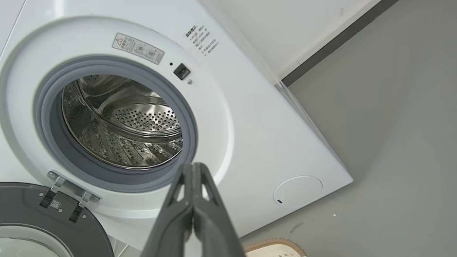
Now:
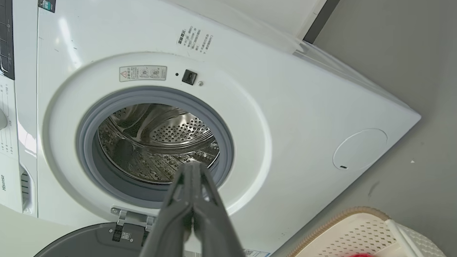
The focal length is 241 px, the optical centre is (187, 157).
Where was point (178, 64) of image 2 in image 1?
[176, 54]
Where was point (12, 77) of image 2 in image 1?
out of view
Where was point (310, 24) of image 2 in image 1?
[291, 70]
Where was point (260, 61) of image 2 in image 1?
[249, 84]
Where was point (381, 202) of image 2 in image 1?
[300, 241]
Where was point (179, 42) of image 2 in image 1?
[186, 35]
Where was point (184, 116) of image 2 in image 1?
[153, 106]
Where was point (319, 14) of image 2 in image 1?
[302, 65]
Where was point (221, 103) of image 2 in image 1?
[200, 107]
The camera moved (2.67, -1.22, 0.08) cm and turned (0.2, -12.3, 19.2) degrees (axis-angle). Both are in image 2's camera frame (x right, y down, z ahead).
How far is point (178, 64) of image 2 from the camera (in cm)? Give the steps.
Same point in image 1: (176, 54)
Lens distortion: small
With the camera's turn undone = (176, 54) rotated by (-0.2, 12.3, -19.2) degrees = (194, 56)
Disparity in x = 194 − 178 = 16 px
Pixels from centre = 194 − 187 = 7 px
Depth = (focal length × move right − pixels from centre × move ahead) / disparity = (241 × 2.67 − 7 × 0.08) / 16 = (643.47 − 0.56) / 16 = 642.91 / 16 = 40.2 cm
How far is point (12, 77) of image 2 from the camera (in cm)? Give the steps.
Same point in image 1: out of view, so can't triangulate
Estimated depth ≈ 40.8 cm
